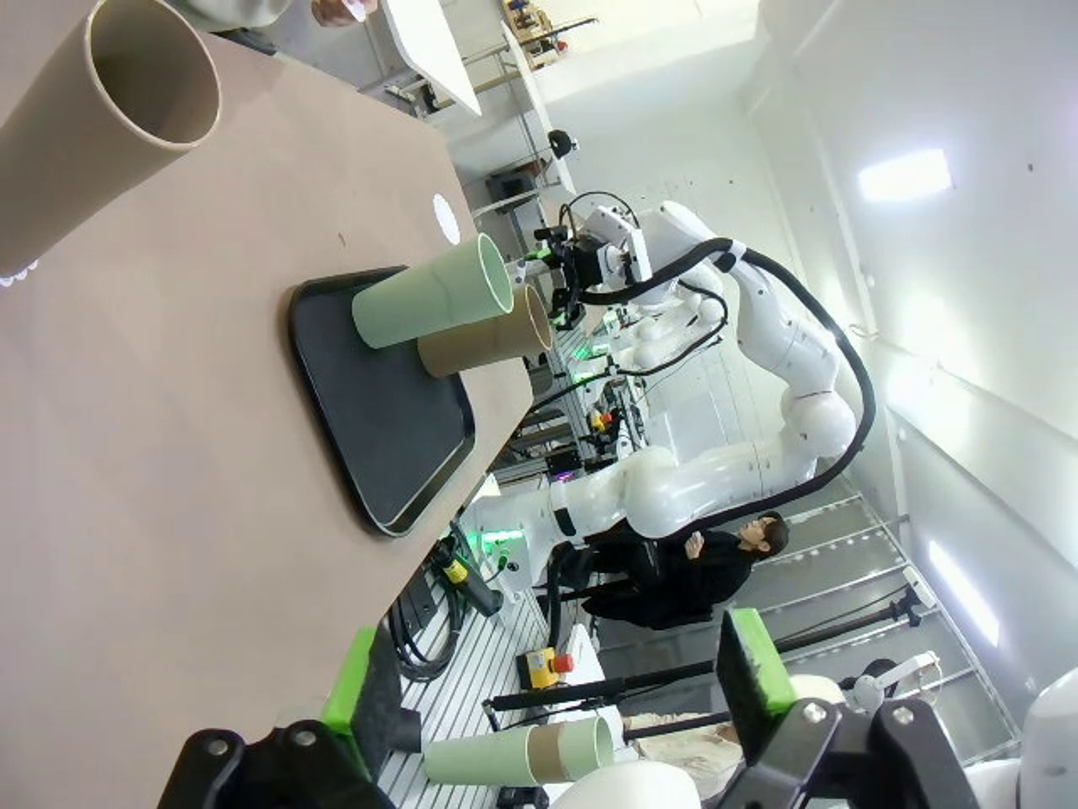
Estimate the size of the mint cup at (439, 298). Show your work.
Actual size ≈ 17.1 cm
Edges: (361, 335), (505, 268)
Size in pixels = sqrt((505 - 361)^2 + (335 - 268)^2) = 159 px
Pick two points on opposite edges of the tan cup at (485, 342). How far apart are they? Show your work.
Actual size ≈ 16.4 cm
Edges: (429, 370), (545, 313)
Size in pixels = sqrt((545 - 429)^2 + (370 - 313)^2) = 129 px
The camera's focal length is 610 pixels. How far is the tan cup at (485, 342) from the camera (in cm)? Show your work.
Distance = focal length * actual size / size in pixels = 610 * 16.4 / 129 = 77.6 cm
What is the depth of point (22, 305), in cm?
25.4
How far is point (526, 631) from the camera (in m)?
1.211
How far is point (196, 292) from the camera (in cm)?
40.8
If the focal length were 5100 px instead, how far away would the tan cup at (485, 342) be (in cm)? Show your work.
Distance = focal length * actual size / size in pixels = 5100 * 16.4 / 129 = 648.4 cm
